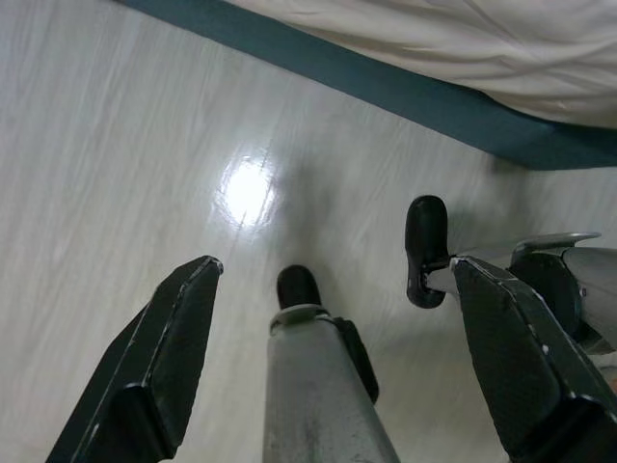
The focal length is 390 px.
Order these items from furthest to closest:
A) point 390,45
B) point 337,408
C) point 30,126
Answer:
point 30,126
point 390,45
point 337,408

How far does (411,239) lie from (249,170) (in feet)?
0.963

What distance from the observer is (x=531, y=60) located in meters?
0.327

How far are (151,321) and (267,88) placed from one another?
1.991 feet

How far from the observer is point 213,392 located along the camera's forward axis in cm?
66.8

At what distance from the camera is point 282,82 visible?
2.081ft

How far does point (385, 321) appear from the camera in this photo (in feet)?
2.232

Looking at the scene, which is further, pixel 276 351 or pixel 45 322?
pixel 45 322

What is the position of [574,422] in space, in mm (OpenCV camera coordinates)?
(45, 34, 68)

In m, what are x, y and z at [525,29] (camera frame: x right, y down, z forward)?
(0.165, -0.154, 0.304)

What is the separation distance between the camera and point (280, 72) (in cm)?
63.3

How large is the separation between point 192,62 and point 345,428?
60.4 centimetres

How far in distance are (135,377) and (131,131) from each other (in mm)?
640

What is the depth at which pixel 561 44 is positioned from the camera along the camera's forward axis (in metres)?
0.302

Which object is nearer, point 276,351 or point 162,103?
point 276,351

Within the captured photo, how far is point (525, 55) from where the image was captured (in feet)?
1.067

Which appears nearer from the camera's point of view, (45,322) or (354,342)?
(354,342)

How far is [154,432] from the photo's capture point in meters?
0.072

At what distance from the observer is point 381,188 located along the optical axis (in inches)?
26.17

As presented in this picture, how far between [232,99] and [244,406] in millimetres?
515

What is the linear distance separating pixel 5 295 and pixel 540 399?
0.786 m

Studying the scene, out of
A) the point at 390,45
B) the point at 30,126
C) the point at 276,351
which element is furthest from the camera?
the point at 30,126

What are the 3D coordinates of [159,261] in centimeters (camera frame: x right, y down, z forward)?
(-25.3, 5.6, 64.7)
